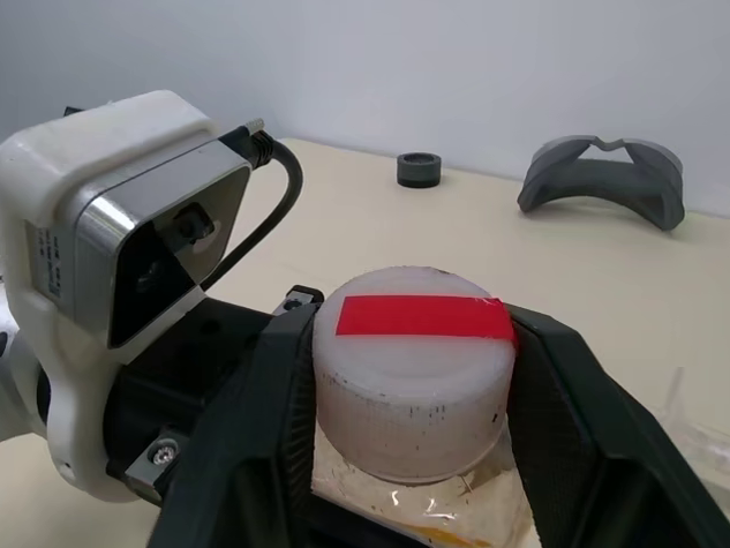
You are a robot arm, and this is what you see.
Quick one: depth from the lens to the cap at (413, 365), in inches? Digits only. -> 3.0
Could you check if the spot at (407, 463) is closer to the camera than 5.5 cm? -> no
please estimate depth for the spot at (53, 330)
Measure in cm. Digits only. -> 9.7
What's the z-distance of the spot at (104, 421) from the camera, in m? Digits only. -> 0.119
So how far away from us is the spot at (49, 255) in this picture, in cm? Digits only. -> 8.5
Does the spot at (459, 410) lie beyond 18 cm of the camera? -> no
